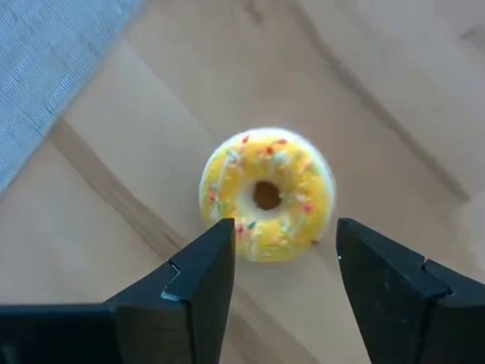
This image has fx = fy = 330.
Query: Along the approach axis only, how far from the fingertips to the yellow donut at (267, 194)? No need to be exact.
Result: 2 centimetres
